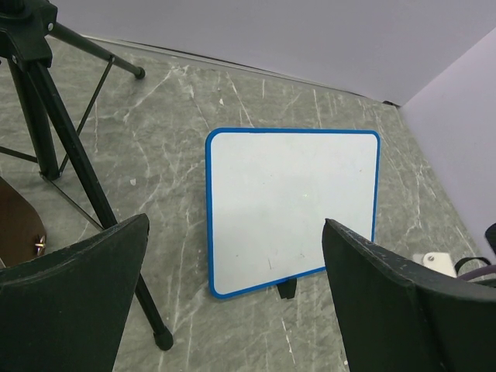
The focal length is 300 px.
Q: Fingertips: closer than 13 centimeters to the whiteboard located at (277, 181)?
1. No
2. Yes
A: 1. No
